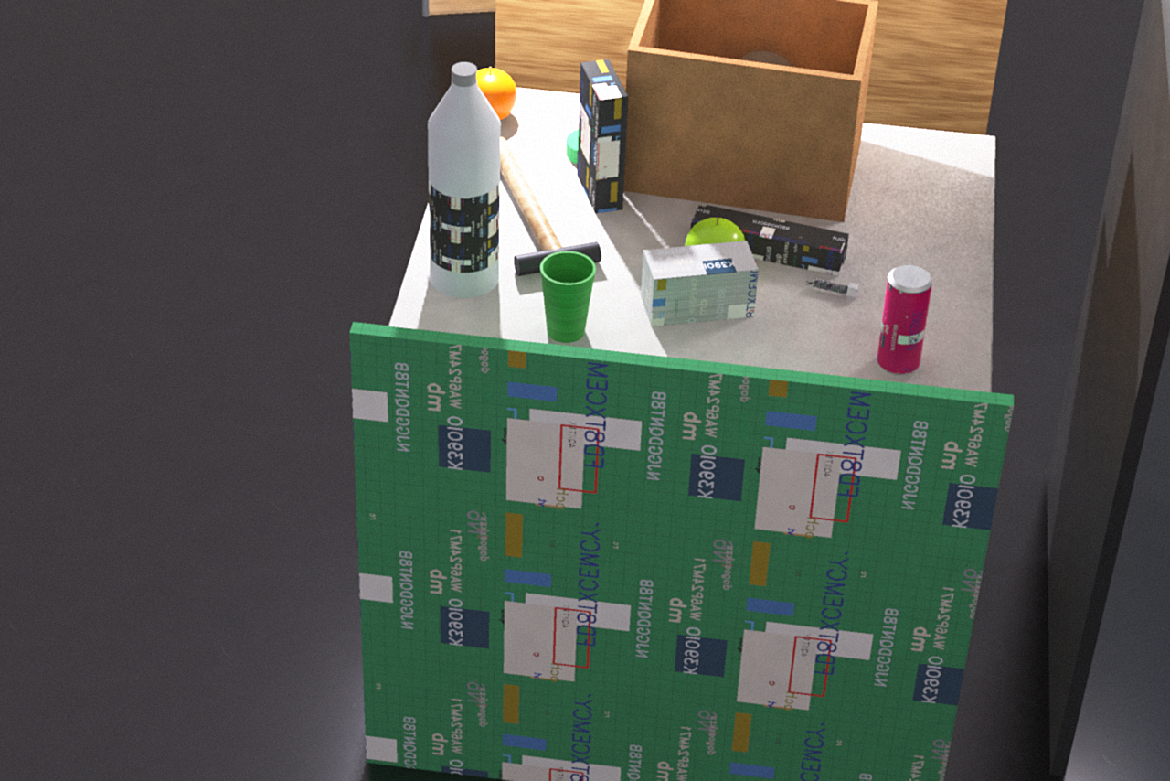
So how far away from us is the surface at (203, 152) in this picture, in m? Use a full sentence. The distance from the camera to the surface at (203, 152) is 4.41 m.
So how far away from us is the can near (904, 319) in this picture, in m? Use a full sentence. The distance from the camera to the can near (904, 319) is 2.93 m.
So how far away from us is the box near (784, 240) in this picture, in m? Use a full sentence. The distance from the camera to the box near (784, 240) is 3.14 m.
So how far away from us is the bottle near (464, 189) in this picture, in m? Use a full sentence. The distance from the camera to the bottle near (464, 189) is 2.98 m.
